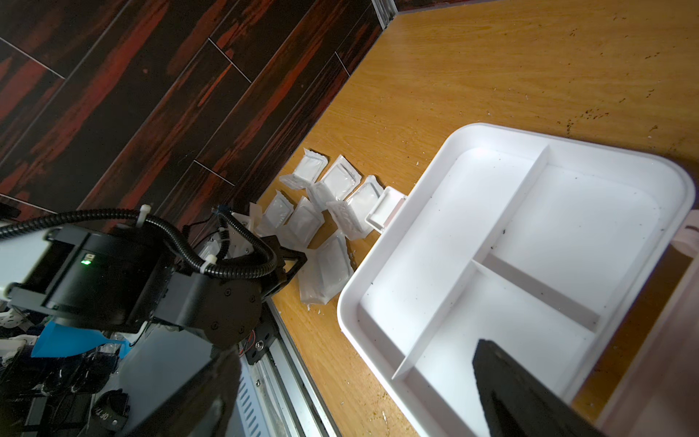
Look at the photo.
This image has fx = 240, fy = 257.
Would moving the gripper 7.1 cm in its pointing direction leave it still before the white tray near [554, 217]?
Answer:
Yep
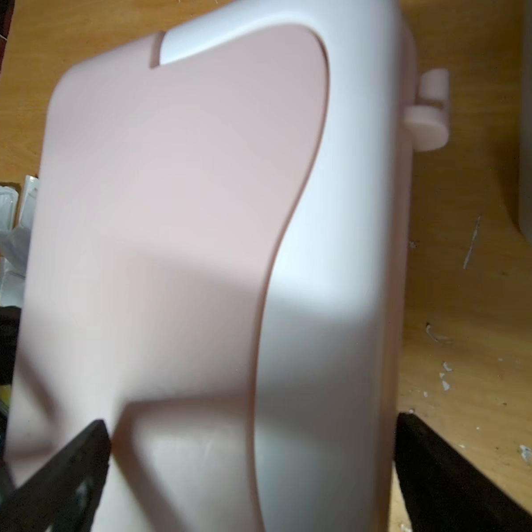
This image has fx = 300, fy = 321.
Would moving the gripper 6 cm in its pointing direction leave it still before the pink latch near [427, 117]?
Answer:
Nope
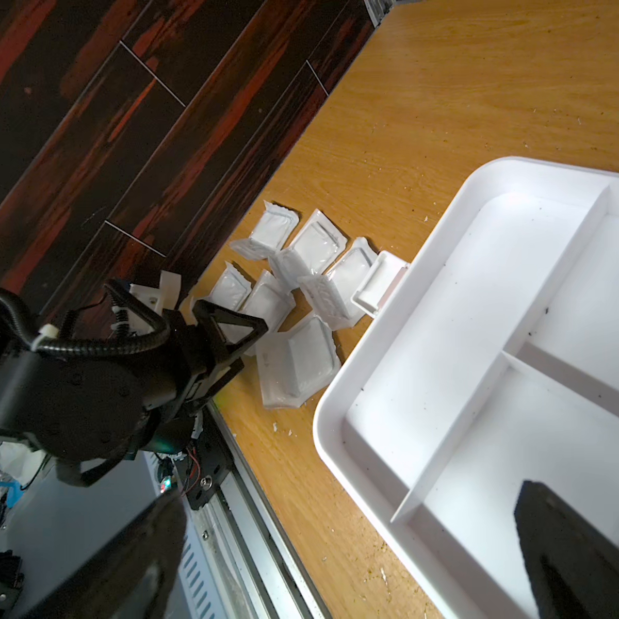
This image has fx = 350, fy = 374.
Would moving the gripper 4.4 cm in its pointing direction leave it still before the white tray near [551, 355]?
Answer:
Yep
